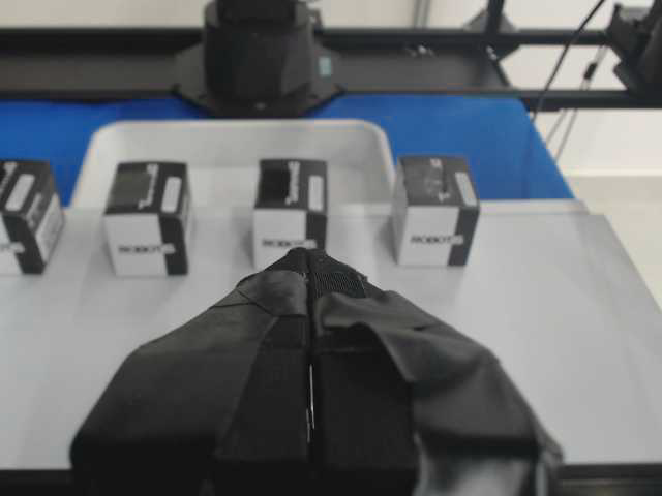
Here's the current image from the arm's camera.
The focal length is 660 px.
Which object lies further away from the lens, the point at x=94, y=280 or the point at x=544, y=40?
The point at x=544, y=40
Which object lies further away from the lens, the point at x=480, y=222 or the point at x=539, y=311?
The point at x=480, y=222
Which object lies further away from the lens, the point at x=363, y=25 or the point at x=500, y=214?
The point at x=363, y=25
